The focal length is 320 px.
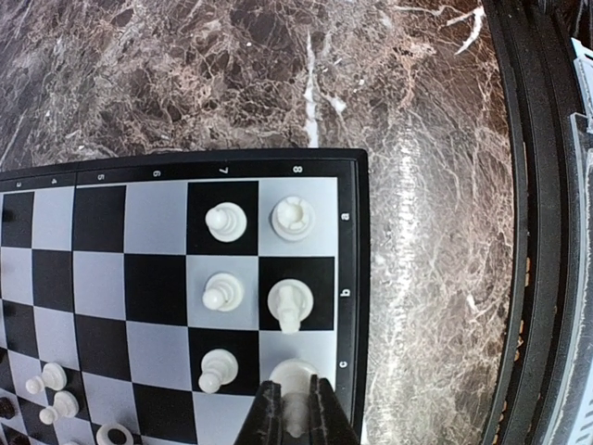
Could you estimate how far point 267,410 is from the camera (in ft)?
0.236

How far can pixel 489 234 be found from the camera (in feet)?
0.472

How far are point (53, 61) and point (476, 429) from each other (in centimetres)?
36.1

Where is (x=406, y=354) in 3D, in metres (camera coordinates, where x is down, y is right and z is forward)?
(0.065, 0.058, 0.141)

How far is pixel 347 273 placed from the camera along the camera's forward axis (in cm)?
12.9

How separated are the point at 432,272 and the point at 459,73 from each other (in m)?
0.113

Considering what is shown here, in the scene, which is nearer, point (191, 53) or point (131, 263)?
point (131, 263)

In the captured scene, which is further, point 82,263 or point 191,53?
point 191,53

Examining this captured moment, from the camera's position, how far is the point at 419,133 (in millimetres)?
148

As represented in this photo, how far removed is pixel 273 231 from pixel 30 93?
0.661 feet

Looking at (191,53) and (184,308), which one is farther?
(191,53)

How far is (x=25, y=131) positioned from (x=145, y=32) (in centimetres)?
10.5

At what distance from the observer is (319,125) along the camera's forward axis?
0.492 feet

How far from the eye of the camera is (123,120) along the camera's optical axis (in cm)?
15.4

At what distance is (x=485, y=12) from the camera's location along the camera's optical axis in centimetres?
15.2

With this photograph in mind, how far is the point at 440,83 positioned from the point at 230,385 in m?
0.185

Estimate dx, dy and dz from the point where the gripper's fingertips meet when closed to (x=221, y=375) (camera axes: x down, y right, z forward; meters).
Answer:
(0.008, -0.030, 0.026)

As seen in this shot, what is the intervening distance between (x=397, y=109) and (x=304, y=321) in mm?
112

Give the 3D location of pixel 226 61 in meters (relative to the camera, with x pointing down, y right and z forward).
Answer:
(-0.087, -0.033, 0.154)

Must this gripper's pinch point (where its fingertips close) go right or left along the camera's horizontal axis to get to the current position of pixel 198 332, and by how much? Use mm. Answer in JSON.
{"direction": "left", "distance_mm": 41}

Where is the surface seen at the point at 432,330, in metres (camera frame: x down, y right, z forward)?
(0.053, 0.072, 0.142)

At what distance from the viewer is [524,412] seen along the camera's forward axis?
0.444ft

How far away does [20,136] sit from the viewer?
0.514ft

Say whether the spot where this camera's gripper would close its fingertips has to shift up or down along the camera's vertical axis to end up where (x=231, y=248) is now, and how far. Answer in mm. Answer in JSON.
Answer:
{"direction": "up", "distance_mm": 43}

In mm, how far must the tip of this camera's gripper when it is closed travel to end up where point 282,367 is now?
14
